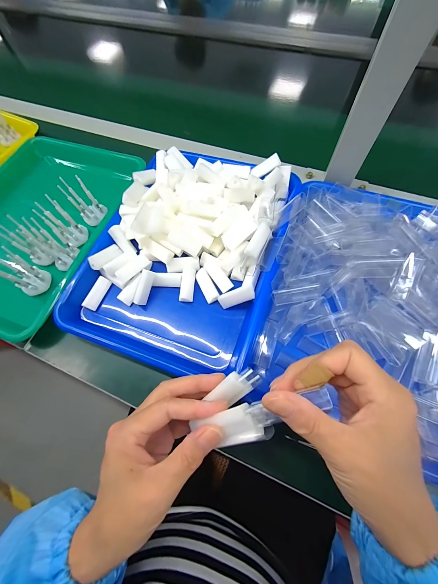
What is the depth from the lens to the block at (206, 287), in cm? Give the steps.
Edge pixels: (198, 269), (215, 301)
Actual size across the line of sight ≈ 4.8 cm
Size in pixels = √((215 − 198)² + (301 − 269)²) = 36 px
Focal length ≈ 240 px
Distance = focal length × actual size / size in pixels = 240 × 4.8 / 36 = 32.0 cm
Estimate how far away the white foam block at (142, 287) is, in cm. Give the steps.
Edge pixels: (149, 270), (138, 305)
Actual size across the line of sight ≈ 4.9 cm
Size in pixels = √((149 − 138)² + (305 − 270)²) = 37 px
Distance = focal length × actual size / size in pixels = 240 × 4.9 / 37 = 31.8 cm
